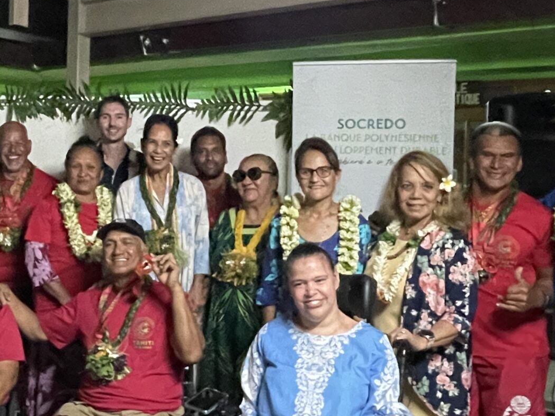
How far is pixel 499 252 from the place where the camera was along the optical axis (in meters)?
3.26

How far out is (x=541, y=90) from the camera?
16.5 feet

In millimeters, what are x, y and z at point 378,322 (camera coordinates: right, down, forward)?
(355, 418, 3051)

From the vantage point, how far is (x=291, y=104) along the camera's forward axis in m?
4.25

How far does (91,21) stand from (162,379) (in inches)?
107

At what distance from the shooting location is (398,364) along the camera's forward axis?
9.49 ft

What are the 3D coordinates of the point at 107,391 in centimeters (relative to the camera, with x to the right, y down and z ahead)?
(-63, 68, 287)

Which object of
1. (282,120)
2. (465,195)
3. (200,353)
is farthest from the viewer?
(282,120)

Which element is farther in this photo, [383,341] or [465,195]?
[465,195]

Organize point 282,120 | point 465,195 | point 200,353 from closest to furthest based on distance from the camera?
point 200,353 < point 465,195 < point 282,120

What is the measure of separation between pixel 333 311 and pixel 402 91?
1.76 m

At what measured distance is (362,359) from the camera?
2.56 metres

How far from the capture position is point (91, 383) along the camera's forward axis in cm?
291

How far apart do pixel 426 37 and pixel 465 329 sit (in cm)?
194

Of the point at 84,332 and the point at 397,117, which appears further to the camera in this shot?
the point at 397,117

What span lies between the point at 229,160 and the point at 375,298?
1.67 m

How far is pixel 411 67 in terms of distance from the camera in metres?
4.07

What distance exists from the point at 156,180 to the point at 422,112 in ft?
4.56

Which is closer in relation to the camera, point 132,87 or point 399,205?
point 399,205

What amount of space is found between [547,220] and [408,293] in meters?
0.69

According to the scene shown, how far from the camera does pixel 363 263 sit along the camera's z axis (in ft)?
10.6

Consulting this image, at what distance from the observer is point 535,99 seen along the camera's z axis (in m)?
4.53

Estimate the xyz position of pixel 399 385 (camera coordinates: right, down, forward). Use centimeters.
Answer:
(39, 60, 281)
